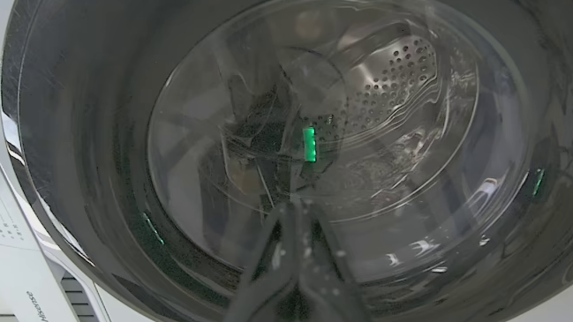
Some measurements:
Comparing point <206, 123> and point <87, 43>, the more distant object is point <206, 123>.
